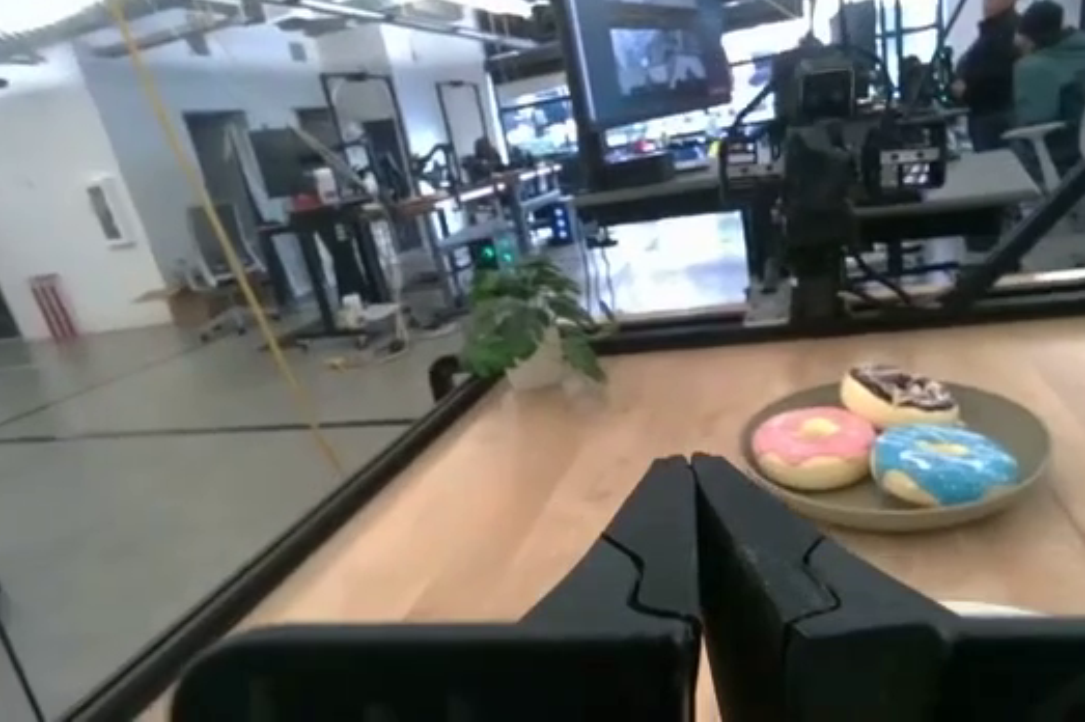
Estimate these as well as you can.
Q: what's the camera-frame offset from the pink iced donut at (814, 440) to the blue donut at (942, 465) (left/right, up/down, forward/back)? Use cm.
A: 5.6 cm right, 0.6 cm down, 6.4 cm back.
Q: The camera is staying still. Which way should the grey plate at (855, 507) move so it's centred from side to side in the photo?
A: Left.
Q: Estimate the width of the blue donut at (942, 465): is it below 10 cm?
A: Yes.
